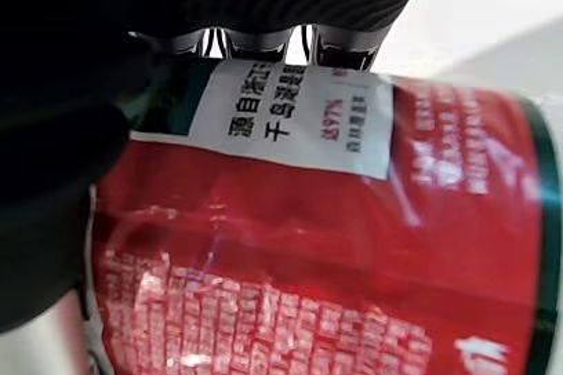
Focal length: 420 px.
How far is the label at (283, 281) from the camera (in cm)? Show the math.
Actual size: about 7.8 cm
Endpoints: (94, 281), (556, 281)
Size in the image = 556 - 94 = 462 px
Distance from the camera = focal length * actual size / size in the image = 420 * 7.8 / 462 = 7.1 cm
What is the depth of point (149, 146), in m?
0.080
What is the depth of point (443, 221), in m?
0.071
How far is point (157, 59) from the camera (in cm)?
8.3
